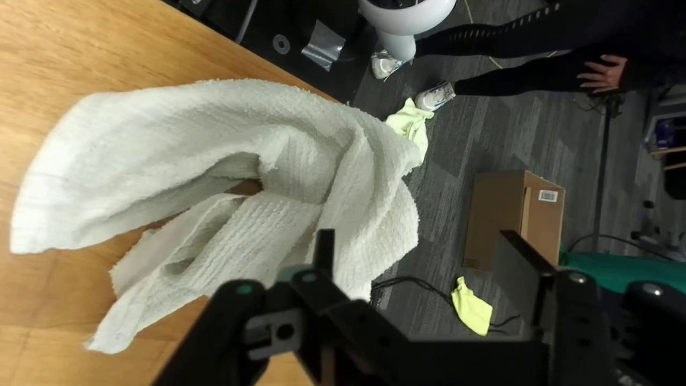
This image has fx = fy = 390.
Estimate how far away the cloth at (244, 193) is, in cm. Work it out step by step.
Real size ≈ 24.4 cm
Opposite edges: (11, 243), (419, 156)
Size in pixels = √((419 - 11)² + (243 - 156)²) = 417 px
Depth = focal length · real size / size in pixels = 390 · 24.4 / 417 = 22.8 cm
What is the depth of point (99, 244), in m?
0.240
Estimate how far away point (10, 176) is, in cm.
21.6
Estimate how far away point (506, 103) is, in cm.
200.3
